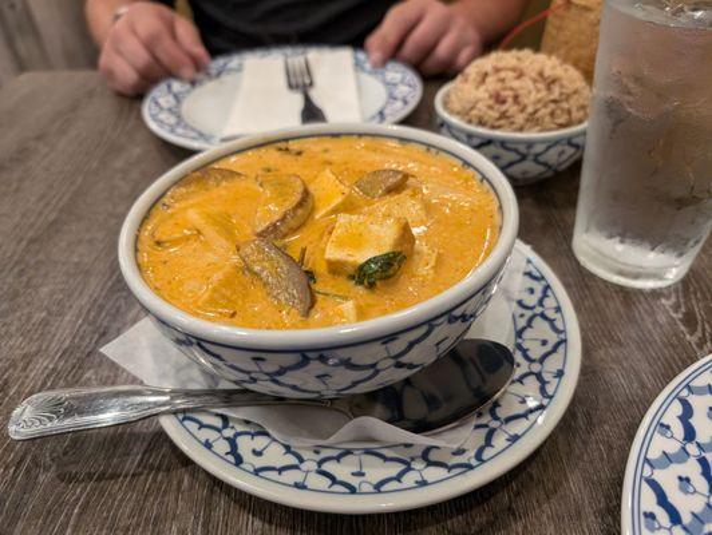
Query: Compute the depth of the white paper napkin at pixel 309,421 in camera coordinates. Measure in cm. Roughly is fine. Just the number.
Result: 36
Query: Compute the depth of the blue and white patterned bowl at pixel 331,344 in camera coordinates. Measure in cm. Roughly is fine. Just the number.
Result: 30
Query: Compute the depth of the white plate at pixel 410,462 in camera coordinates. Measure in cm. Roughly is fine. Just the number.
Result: 33
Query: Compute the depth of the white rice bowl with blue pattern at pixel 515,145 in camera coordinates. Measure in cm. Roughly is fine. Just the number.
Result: 52
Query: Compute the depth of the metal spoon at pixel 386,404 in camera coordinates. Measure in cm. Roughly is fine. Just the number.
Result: 36
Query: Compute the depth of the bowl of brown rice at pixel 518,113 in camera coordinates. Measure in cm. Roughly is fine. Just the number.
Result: 53
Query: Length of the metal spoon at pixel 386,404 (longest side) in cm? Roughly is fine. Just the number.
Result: 22
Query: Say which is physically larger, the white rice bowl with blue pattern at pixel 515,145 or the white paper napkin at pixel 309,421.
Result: white paper napkin
